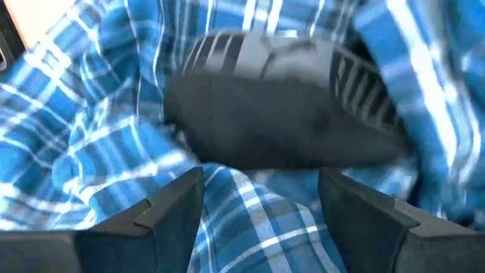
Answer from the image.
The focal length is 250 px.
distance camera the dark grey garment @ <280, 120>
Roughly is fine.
5 in
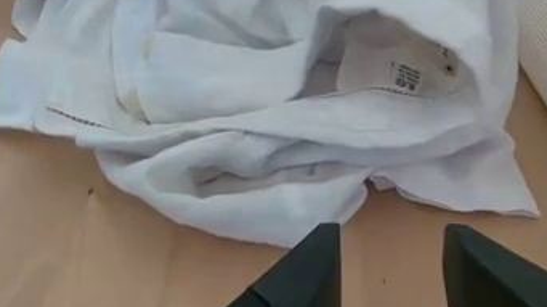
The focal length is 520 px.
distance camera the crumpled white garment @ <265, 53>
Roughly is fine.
12 in
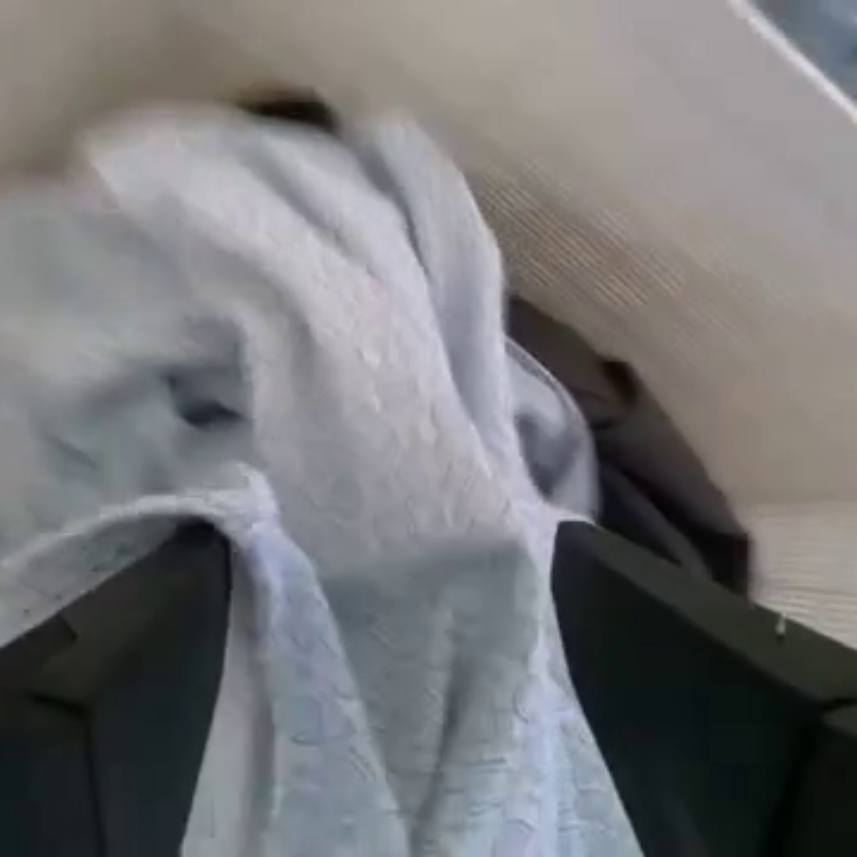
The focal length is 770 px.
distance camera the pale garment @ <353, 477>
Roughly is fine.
5 in
